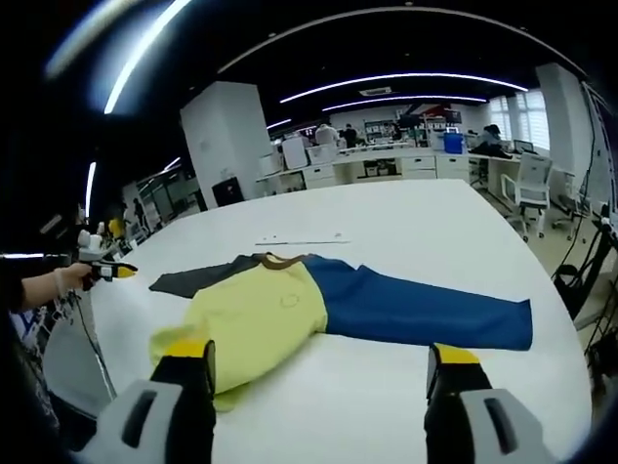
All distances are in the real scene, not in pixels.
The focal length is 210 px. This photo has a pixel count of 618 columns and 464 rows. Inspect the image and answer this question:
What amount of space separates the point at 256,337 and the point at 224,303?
12.9 centimetres

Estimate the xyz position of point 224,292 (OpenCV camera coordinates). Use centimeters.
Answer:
(-18.2, 12.6, 39.9)

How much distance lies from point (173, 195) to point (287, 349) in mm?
5961

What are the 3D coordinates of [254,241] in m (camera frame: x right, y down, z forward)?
(-0.173, 0.030, 0.637)

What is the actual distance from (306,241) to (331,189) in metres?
0.587

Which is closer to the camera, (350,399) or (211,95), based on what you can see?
(350,399)

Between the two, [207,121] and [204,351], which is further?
[207,121]

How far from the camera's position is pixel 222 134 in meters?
2.571

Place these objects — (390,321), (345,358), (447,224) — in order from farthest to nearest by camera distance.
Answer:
1. (447,224)
2. (390,321)
3. (345,358)

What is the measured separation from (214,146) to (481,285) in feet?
10.808

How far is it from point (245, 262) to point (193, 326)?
237mm

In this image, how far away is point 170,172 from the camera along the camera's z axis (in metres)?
4.659

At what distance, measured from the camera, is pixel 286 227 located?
2.223ft

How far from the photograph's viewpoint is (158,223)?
13.803ft

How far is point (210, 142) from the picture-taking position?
2680 millimetres

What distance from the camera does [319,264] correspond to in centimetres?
40.0

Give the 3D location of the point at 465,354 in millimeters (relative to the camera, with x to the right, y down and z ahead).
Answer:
(79, 60, 68)

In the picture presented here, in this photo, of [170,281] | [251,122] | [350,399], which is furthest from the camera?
[251,122]

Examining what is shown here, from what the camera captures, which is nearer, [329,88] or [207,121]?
[207,121]

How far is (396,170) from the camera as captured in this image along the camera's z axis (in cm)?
424.3

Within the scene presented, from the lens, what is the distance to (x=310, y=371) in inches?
8.08

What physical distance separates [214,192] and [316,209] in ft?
8.122

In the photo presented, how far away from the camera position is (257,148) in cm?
307.7
